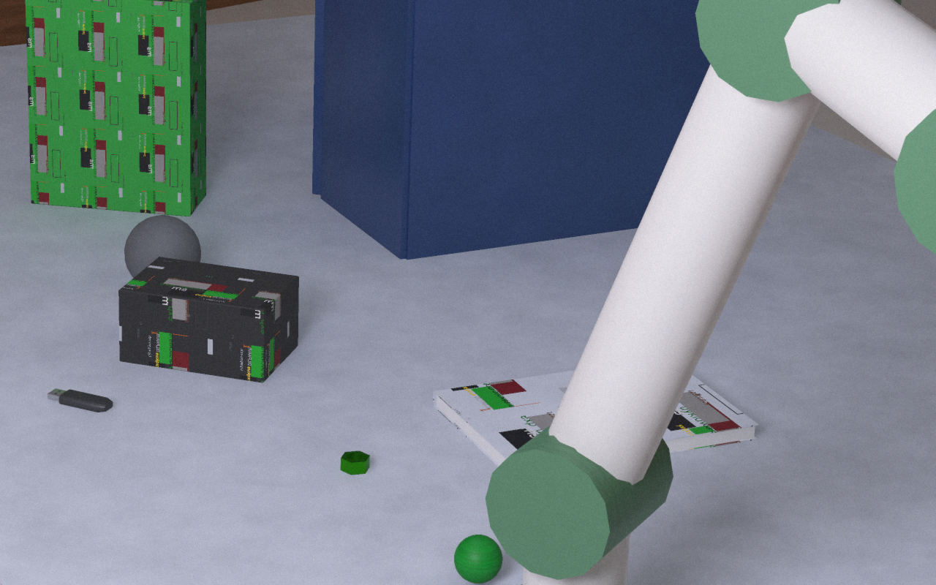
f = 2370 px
Operator: Give me the depth of the ball at (160,243).
(A) 27.1 ft
(B) 54.6 ft
(C) 6.7 ft
(D) 13.5 ft
Robot: (C)
Operator: What depth does the camera see the box at (208,319) at?
(A) 6.2 ft
(B) 12.3 ft
(C) 3.1 ft
Robot: (A)
Operator: Is the point at (808,288) in excess of 10 ft from the lens?
(A) Yes
(B) No
Robot: (B)
Operator: Tell me the distance from the camera to the nut at (355,462).
(A) 17.0 ft
(B) 9.8 ft
(C) 5.7 ft
Robot: (C)
Operator: Which of the point at (161,84) and the point at (702,499) is at the greater distance from the camera?
(A) the point at (161,84)
(B) the point at (702,499)
Robot: (A)
Operator: The plug at (81,400) is less than 3 ft from camera, true?
(A) Yes
(B) No
Robot: (B)
Operator: how far away is the point at (365,159) from the camera in this shot
(A) 4.8 ft
(B) 7.3 ft
(C) 3.1 ft
Robot: (B)
Operator: I'm trying to figure out how much farther back the point at (24,82) is than the point at (527,278). Any idea?
(A) 0.7 ft
(B) 1.7 ft
(C) 1.1 ft
(D) 0.4 ft
Robot: (B)
